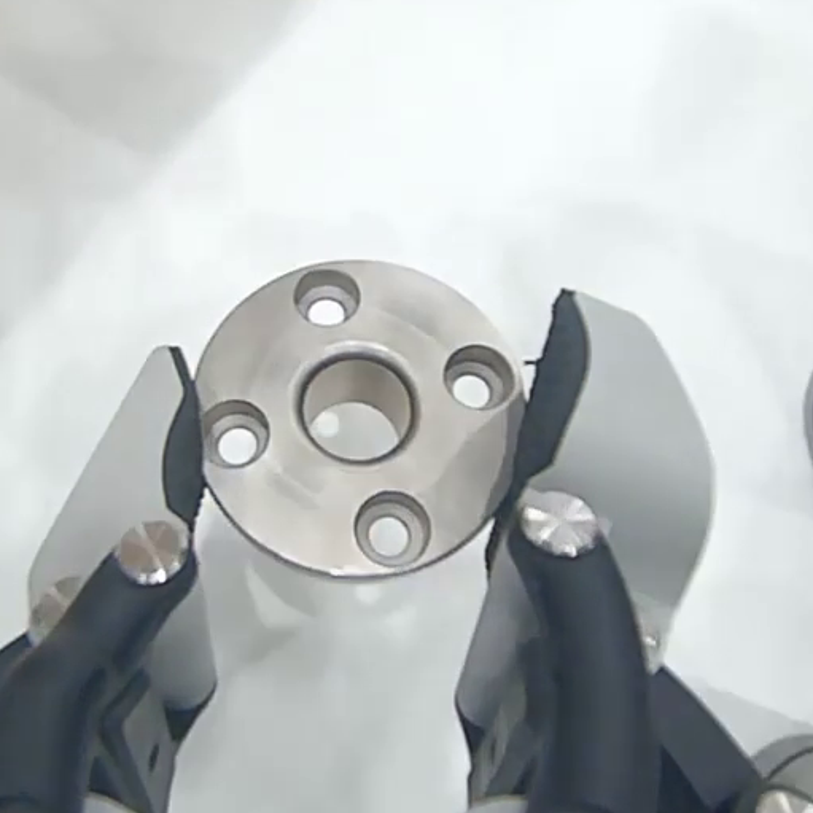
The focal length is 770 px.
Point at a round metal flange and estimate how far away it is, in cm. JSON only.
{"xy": [360, 401], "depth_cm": 13.1}
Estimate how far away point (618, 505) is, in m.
0.089
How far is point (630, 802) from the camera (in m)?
0.064
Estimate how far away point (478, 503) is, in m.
0.117
